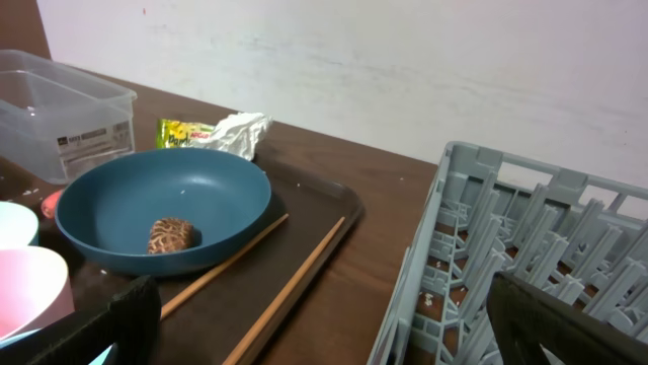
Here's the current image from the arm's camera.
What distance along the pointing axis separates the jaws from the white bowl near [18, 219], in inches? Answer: 6.7
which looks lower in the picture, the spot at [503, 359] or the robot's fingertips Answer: the spot at [503, 359]
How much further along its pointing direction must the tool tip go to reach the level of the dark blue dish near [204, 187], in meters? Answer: 0.308
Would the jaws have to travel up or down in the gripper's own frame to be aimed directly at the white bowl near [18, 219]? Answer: down
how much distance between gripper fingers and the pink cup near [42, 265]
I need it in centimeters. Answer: 20.5
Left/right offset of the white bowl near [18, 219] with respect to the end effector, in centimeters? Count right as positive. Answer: -26.5
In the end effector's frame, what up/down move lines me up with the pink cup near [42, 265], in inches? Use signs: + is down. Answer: 2.4
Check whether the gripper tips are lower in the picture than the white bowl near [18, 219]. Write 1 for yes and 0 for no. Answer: 1
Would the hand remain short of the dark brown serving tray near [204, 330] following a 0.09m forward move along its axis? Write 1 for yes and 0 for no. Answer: 1
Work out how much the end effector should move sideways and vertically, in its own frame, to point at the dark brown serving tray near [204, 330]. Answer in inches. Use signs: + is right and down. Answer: -3.7, 5.7
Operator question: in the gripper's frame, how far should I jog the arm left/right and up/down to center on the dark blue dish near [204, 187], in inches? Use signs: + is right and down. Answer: -6.0, 4.4
